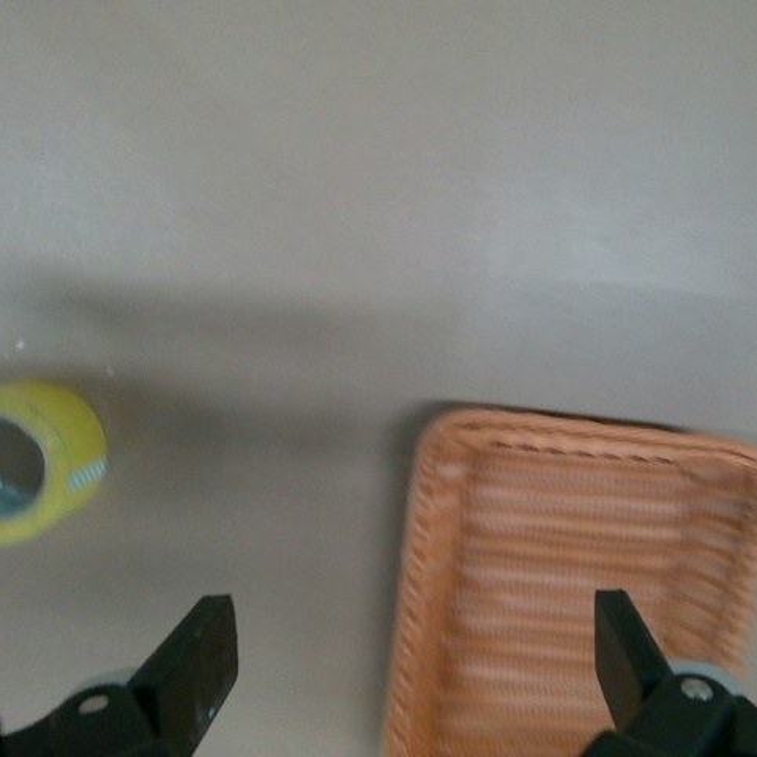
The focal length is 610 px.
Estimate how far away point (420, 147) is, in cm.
42.7
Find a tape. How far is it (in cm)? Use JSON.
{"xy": [27, 442], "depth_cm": 44.7}
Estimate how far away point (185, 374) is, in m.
0.451
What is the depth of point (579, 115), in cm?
42.4
